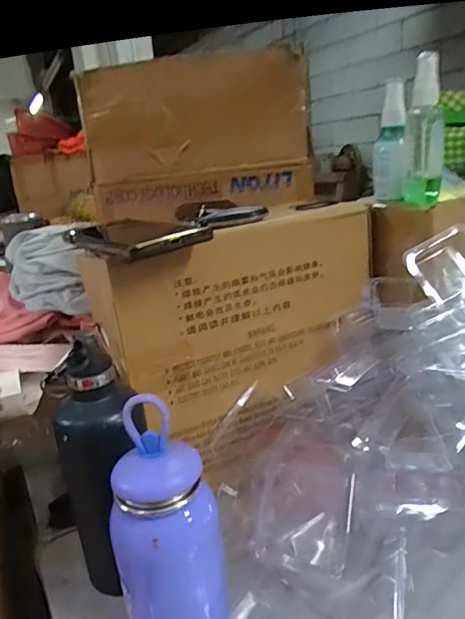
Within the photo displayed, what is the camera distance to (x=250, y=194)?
0.706 metres

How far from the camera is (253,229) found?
1.514ft

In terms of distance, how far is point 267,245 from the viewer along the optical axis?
469mm

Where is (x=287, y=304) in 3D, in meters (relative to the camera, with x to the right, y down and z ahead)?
(0.056, -0.005, 0.501)

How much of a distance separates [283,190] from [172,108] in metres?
0.214

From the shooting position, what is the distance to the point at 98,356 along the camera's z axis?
1.248 ft

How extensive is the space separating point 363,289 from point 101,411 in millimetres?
304

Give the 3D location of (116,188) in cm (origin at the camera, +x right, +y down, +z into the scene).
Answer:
(-17.0, -17.8, 72.4)

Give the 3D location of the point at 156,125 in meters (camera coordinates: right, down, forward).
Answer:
(-0.118, -0.287, 0.769)

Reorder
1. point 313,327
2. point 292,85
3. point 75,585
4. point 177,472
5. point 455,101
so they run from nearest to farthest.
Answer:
point 177,472, point 75,585, point 313,327, point 455,101, point 292,85

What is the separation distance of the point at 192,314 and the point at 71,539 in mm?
255

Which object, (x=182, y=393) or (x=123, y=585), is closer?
(x=123, y=585)

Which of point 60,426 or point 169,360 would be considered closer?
point 60,426

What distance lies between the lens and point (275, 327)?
50.0cm

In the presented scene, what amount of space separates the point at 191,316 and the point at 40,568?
272 mm

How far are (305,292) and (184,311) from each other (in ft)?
0.435

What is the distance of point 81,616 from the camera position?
15.75 inches

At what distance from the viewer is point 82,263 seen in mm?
523

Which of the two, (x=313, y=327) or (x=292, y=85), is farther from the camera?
(x=292, y=85)

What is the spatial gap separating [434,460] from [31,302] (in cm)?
44.6

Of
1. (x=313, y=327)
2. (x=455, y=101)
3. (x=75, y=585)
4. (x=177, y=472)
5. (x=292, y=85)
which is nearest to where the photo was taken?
(x=177, y=472)

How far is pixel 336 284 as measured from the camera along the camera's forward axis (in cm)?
52.2

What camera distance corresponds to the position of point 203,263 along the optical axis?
1.465 feet
